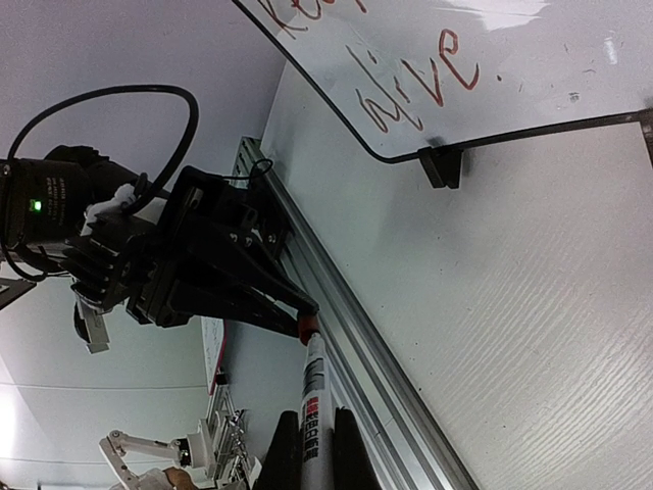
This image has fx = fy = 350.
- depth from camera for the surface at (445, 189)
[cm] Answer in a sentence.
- Relative to the camera, the surface at (445, 189) sits at a depth of 26.4cm.
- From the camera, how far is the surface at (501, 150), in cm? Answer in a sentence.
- The surface at (501, 150) is at a depth of 21.6cm.
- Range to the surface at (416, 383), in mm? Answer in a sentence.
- From where the picture was taken, the surface at (416, 383) is about 278mm away.
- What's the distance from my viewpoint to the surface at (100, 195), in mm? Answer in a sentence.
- From where the picture was taken, the surface at (100, 195) is about 205mm away.
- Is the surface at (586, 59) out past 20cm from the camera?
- no
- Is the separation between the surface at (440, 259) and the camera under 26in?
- yes
